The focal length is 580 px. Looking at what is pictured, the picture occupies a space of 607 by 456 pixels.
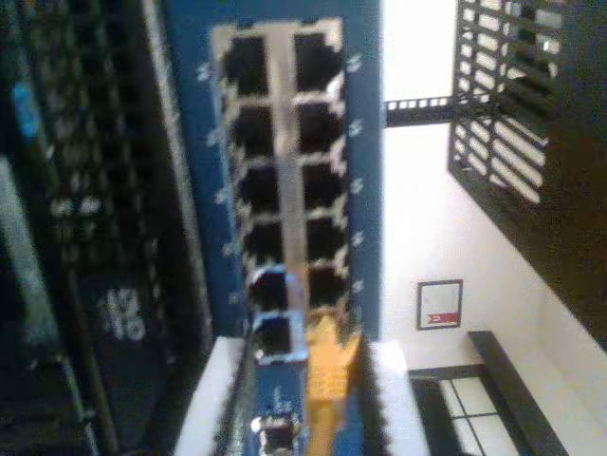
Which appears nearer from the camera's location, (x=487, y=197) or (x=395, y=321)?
(x=487, y=197)

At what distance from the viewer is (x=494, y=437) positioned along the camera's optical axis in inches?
184.86

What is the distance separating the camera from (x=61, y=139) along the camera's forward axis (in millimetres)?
111

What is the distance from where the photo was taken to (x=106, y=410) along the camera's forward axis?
143mm

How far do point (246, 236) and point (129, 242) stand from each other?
2.8 centimetres

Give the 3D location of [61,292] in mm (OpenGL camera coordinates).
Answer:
(-54, -14, -126)

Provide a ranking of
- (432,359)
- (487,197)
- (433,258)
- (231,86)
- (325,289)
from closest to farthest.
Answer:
(231,86) → (325,289) → (487,197) → (433,258) → (432,359)

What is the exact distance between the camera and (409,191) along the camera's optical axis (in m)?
4.643

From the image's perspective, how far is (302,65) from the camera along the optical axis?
12.4 cm

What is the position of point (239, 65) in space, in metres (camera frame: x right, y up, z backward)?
(-0.015, 0.034, -0.121)

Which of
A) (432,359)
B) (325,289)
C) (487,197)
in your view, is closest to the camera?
(325,289)

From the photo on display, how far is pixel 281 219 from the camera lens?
0.137 meters

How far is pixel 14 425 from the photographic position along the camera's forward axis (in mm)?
142

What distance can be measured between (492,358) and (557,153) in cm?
558.0

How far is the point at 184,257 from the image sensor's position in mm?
127

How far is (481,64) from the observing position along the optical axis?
49.9 centimetres

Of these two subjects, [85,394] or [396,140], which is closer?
[85,394]

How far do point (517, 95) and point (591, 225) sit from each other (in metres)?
0.143

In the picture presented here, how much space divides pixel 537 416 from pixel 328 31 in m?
5.233

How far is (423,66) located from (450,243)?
238.0 centimetres

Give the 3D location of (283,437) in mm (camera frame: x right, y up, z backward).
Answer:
(-8, -62, -170)

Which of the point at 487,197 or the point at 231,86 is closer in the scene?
the point at 231,86

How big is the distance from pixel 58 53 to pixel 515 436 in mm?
5197
